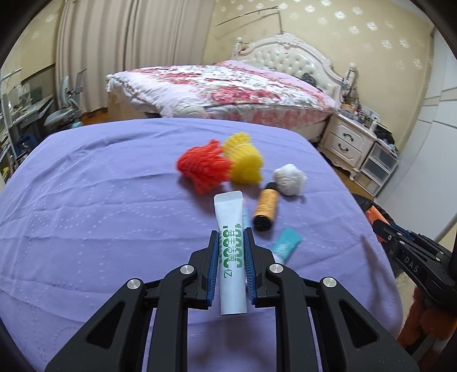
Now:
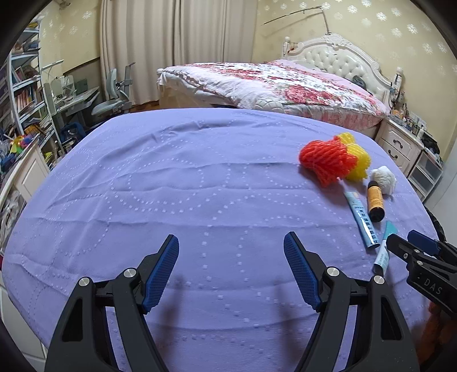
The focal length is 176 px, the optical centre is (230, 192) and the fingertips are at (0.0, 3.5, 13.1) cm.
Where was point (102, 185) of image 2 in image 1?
[29, 206]
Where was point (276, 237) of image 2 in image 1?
[133, 249]
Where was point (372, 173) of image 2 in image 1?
[275, 173]
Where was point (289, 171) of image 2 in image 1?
[167, 182]
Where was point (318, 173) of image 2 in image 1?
[194, 181]
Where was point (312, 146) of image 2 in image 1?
[187, 153]
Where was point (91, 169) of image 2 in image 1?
[24, 191]
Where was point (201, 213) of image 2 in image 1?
[82, 228]
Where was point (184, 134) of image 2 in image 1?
[92, 152]
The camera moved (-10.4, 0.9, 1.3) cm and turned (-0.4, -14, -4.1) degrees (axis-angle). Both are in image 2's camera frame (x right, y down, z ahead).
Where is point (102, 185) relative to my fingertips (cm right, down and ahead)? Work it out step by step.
Same point in image 1: (29, 206)
Lens distortion: too large to triangulate
Estimated depth: about 18.9 cm
Right of the camera: about -17.3 cm
Down from the camera: about -0.9 cm
Offset = (right, down, depth) - fingertips = (-17.3, -0.9, 18.9) - (0.0, 3.5, 13.1) = (-17.3, -4.4, 5.8) cm
Between the fingers? no
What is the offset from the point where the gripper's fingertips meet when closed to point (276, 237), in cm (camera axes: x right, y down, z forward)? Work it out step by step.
Same point in image 1: (133, 249)
Lens distortion: too large to triangulate
Estimated depth: about 15.5 cm
Right of the camera: about 4.2 cm
Down from the camera: about 4.1 cm
Offset = (right, down, depth) - fingertips = (4.2, 4.1, 15.5) - (0.0, 3.5, 13.1) = (4.2, 0.6, 2.4) cm
Between the fingers? no
